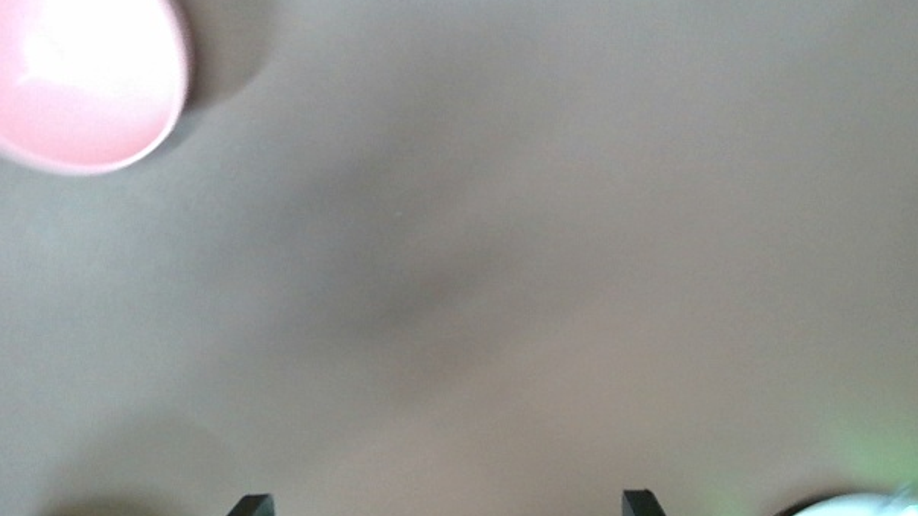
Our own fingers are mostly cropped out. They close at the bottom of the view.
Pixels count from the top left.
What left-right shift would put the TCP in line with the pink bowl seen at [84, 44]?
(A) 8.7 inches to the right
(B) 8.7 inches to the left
B
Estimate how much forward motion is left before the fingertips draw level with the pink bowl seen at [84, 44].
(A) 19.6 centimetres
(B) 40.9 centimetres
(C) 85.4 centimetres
A
